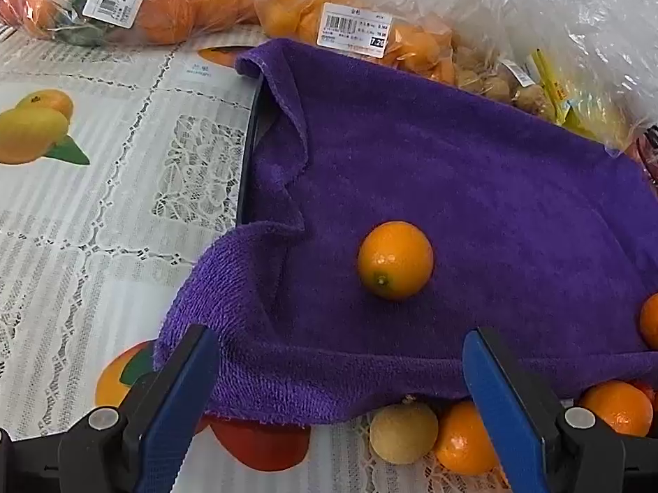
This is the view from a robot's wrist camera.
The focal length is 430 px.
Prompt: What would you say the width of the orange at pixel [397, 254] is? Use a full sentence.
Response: The width across the orange at pixel [397, 254] works out to 3 centimetres.

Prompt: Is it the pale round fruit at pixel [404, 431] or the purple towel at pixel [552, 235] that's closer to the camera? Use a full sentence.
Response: Of the pale round fruit at pixel [404, 431] and the purple towel at pixel [552, 235], the shallower in depth is the pale round fruit.

